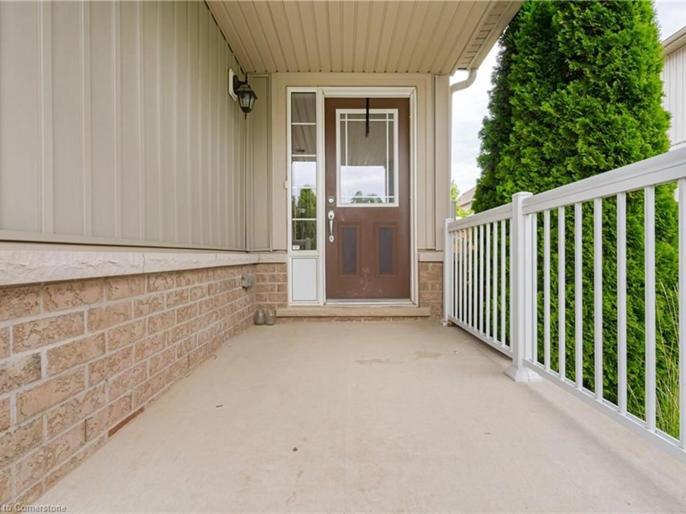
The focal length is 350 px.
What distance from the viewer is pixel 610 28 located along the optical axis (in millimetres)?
2552

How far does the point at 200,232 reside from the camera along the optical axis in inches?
88.6

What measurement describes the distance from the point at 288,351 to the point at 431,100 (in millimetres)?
2670

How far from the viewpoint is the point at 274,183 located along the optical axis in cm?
338

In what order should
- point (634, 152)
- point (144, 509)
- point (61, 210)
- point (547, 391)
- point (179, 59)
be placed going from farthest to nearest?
point (634, 152) → point (179, 59) → point (547, 391) → point (61, 210) → point (144, 509)

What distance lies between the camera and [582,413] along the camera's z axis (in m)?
1.40

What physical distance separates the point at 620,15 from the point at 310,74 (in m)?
2.47

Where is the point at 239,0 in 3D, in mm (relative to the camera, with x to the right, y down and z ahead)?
(-686, -1710, 2357)

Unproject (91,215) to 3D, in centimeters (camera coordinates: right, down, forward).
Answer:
(-89, -15, 126)

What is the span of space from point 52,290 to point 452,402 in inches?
59.4

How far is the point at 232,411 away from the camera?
1455 mm

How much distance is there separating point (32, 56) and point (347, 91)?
2.75 metres

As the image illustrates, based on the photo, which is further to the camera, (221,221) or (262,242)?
(262,242)

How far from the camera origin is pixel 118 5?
1436mm

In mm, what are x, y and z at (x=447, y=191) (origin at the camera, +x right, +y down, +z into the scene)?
(1005, -629, 3384)

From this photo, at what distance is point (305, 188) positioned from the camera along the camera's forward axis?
3.44 m

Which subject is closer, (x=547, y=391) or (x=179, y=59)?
(x=547, y=391)

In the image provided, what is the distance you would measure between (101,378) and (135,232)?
61 cm

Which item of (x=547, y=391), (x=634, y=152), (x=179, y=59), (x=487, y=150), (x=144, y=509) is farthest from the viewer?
(x=487, y=150)

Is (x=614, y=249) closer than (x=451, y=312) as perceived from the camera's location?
Yes

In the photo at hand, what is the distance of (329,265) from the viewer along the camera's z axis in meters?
3.46

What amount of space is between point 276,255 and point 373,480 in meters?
2.56

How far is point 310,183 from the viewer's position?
135 inches
